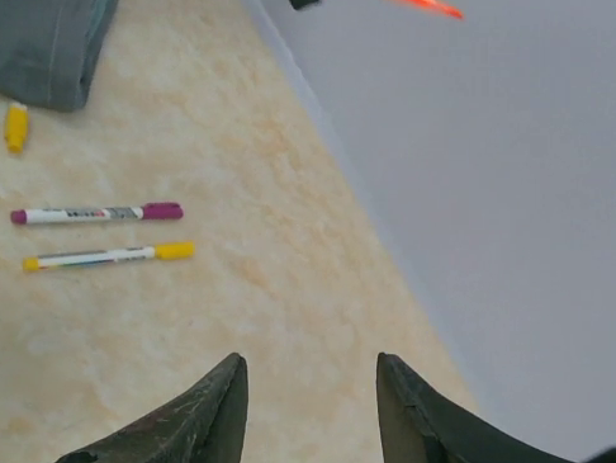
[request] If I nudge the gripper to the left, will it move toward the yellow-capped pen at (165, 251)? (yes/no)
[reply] Yes
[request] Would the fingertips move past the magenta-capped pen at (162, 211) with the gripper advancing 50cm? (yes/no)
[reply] Yes
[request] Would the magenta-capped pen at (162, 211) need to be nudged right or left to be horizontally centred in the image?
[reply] Right
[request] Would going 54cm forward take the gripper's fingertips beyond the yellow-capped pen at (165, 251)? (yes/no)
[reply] Yes
